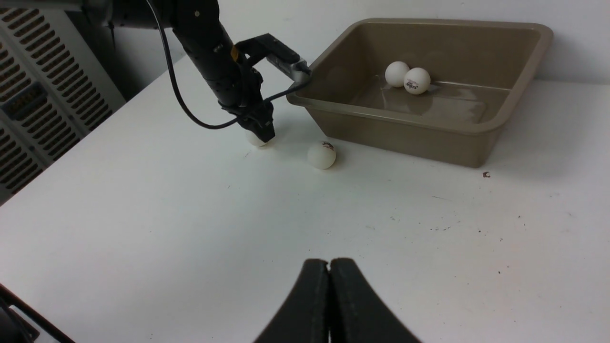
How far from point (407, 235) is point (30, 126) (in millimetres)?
874

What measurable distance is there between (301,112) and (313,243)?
28.7cm

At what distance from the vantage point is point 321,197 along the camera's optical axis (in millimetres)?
584

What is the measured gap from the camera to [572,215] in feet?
1.517

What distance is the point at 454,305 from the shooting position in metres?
0.429

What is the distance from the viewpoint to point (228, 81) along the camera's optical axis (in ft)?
1.833

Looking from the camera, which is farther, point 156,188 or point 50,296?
point 156,188

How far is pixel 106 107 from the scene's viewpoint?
1.093 metres

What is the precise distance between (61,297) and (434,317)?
0.488m

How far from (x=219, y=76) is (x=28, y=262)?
1.381 ft

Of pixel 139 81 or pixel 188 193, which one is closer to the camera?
pixel 188 193

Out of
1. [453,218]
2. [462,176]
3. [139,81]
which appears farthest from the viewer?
[139,81]

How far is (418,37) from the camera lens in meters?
0.667

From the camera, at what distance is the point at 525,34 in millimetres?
572

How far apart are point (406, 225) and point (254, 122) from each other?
0.269 meters

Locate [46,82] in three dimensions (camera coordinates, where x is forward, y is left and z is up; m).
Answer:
(0.955, 0.589, 0.213)

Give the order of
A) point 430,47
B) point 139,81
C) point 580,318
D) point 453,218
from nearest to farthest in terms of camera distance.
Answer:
1. point 580,318
2. point 453,218
3. point 430,47
4. point 139,81

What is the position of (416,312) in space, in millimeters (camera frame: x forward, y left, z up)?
(435, -102, -134)

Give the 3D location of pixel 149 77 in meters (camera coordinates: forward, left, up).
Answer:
(1.209, 0.458, 0.283)

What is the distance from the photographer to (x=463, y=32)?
62.1cm

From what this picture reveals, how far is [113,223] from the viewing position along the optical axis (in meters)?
0.670

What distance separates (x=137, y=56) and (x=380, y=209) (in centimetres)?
91.4
